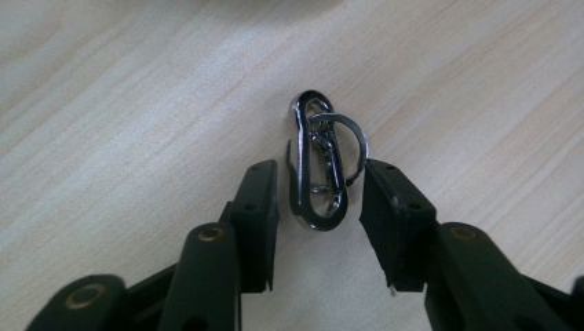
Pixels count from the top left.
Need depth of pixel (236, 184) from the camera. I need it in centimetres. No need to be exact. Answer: 11
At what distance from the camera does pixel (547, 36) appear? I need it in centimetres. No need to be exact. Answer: 13
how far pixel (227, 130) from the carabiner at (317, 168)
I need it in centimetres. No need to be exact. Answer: 4
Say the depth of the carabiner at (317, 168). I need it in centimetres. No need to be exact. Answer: 11
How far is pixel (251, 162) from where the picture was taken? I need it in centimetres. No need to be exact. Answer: 11
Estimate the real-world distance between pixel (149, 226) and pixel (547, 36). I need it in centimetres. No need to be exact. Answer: 18
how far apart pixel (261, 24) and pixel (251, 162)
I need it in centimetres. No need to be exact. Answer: 5
